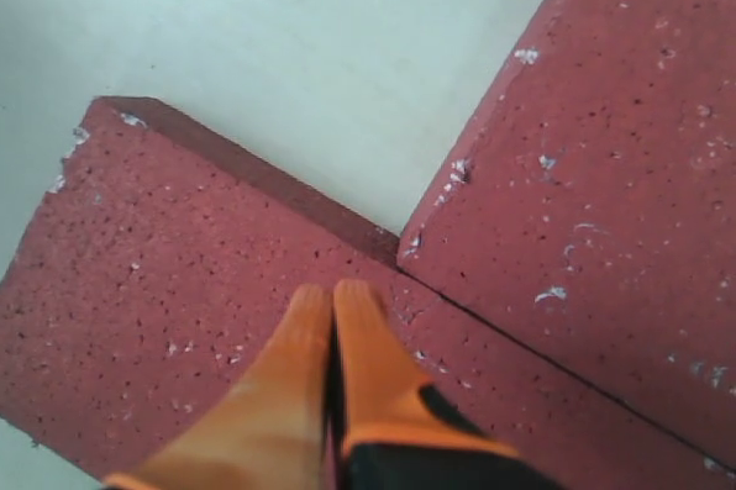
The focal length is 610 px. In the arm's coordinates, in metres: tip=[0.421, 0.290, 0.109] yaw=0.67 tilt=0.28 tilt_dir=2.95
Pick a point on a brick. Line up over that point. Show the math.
Brick: pixel (576, 217)
Spot straight below the gripper: (389, 205)
Gap right in the picture ~ 0.060 m
Gap up in the picture ~ 0.008 m
Picture right, in the arm's axes = (cos(yaw), sin(yaw)) = (cos(0.67), sin(0.67)) = (0.784, 0.621)
Picture up, in the arm's axes = (-sin(yaw), cos(yaw)) = (-0.621, 0.784)
Move = gap right * picture right + gap up * picture up = 0.060 * (0.784, 0.621) + 0.008 * (-0.621, 0.784) = (0.042, 0.044) m
Goal = tip + move = (0.421, 0.290) + (0.042, 0.044) = (0.463, 0.334) m
Distance to move = sqrt(0.042**2 + 0.044**2) = 0.061 m
Lined up before moving (within 0.02 m)? 0.061 >= 0.02, so no
